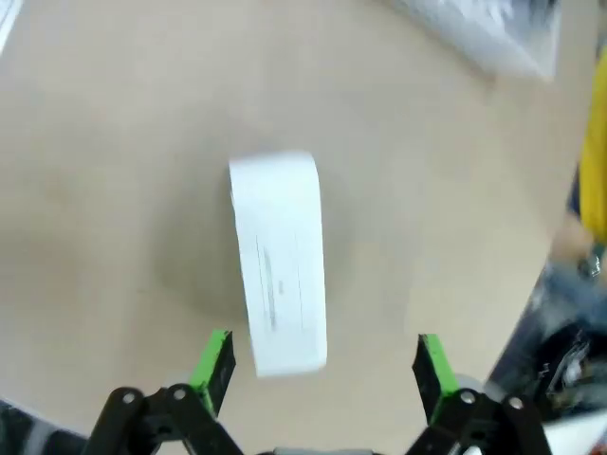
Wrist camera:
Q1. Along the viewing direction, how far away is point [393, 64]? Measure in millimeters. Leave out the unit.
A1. 247

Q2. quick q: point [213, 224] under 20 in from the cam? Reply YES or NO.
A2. YES.

